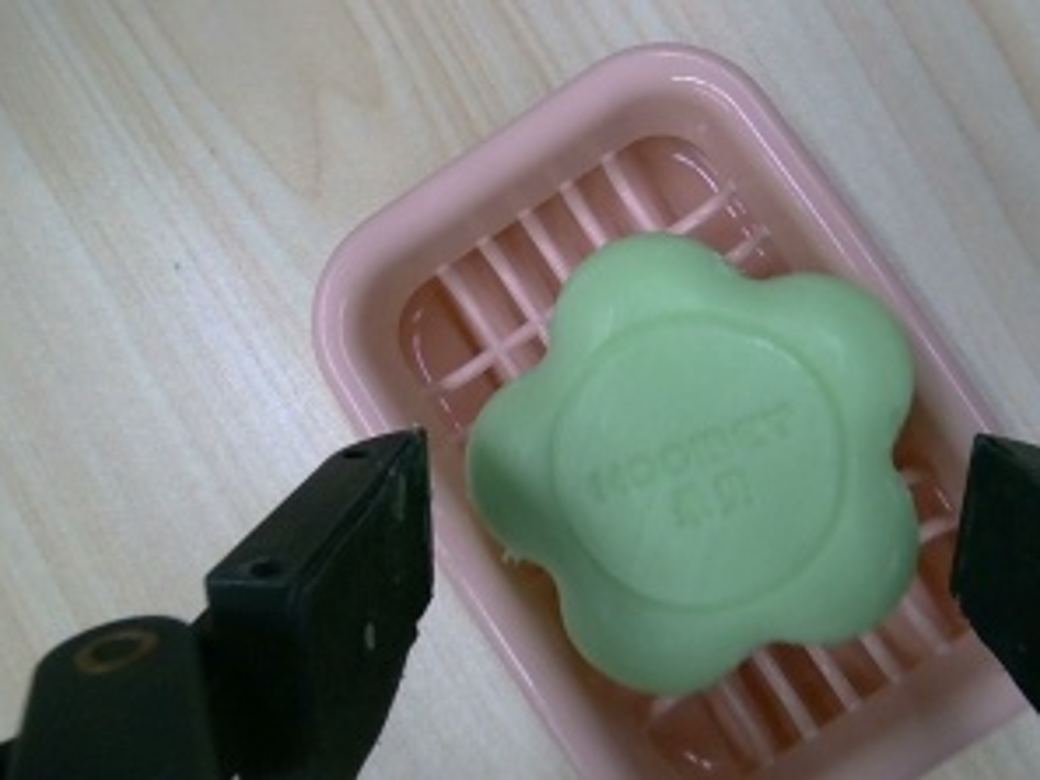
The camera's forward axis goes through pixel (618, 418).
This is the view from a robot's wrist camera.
Can you work out the 3D position of the green soap relative to the camera? Please use x right, y up, z backward and give the numbers in cm.
[0.9, -0.8, -9.9]
